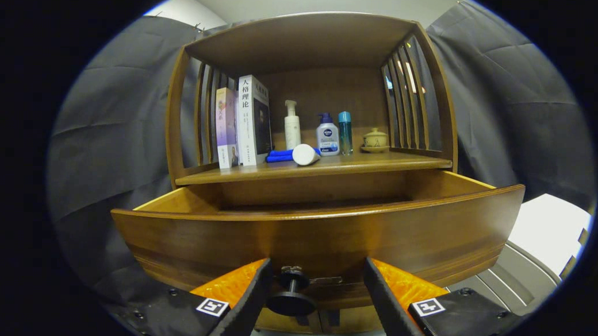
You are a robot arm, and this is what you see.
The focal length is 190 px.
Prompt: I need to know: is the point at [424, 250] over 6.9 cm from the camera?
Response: yes

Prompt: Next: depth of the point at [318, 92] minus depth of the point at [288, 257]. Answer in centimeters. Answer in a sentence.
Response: It's 47.4 cm deeper.

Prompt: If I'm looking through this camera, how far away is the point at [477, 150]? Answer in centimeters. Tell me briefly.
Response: Close to 67.8 cm.

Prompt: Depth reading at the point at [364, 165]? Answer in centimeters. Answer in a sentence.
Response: Its depth is about 27.3 cm.

